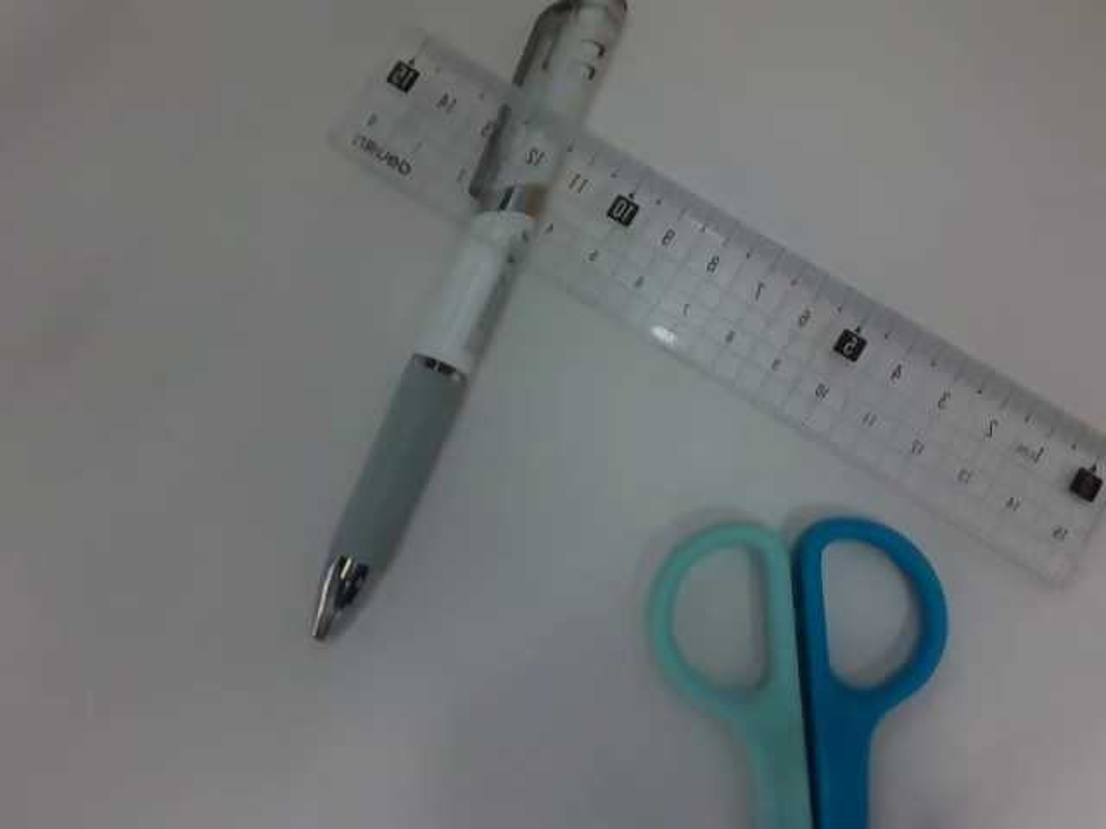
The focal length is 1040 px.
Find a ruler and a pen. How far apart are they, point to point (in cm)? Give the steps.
Ruler: at (709, 289), depth: about 20.2 cm
Pen: at (574, 35), depth: about 21.0 cm
Difference in the image plane: about 5.8 cm
Depth difference = 21.0 - 20.2 = 0.8 cm
Total distance = sqrt(difference in the image plane^2 + depth difference^2) = sqrt(5.8^2 + 0.8^2) = 5.9 cm
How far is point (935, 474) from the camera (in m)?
0.194
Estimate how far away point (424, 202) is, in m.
0.207
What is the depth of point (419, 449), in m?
0.196
